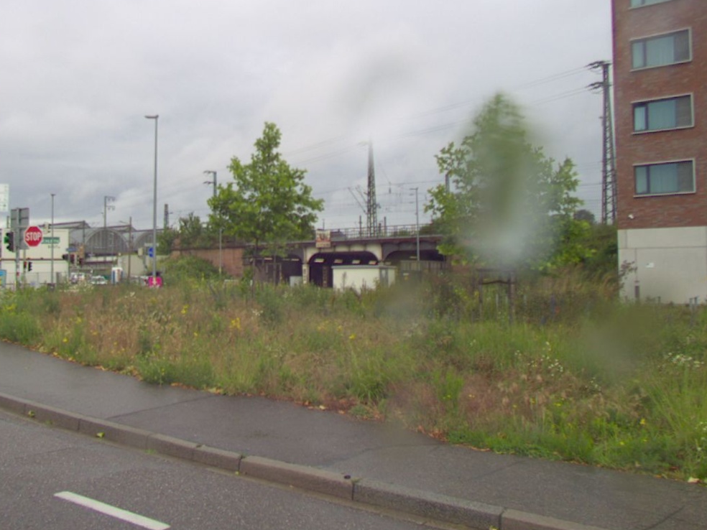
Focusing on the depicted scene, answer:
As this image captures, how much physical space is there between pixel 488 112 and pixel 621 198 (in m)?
22.6

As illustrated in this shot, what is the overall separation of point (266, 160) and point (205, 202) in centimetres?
270

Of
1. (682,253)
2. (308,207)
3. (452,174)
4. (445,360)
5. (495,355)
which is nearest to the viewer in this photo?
(445,360)

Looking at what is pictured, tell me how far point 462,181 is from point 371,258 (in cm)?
5927

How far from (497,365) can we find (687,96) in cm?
3153

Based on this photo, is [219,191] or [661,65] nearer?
[219,191]

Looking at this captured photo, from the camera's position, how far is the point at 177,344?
9.89 metres

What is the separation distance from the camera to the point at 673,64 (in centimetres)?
3684

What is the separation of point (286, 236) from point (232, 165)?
3738mm

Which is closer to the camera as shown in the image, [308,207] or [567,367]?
[567,367]

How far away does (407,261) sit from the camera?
66.7 m

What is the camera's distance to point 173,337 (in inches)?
457

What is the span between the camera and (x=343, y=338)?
39.3 ft

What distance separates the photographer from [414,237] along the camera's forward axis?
203ft

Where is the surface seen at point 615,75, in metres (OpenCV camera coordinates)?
(12.59, -9.11, 38.09)

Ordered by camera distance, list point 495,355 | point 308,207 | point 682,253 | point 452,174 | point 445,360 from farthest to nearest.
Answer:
point 682,253 → point 308,207 → point 452,174 → point 495,355 → point 445,360

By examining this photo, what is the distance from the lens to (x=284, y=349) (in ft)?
32.8

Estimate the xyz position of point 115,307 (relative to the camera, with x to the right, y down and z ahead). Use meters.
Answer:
(-5.24, 0.93, 15.20)

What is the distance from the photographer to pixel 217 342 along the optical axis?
33.9ft

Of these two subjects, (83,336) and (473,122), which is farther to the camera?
(473,122)

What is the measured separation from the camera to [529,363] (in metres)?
9.63

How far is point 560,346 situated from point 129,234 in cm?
6771

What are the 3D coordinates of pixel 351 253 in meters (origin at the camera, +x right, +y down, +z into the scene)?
(-0.37, -0.98, 64.49)
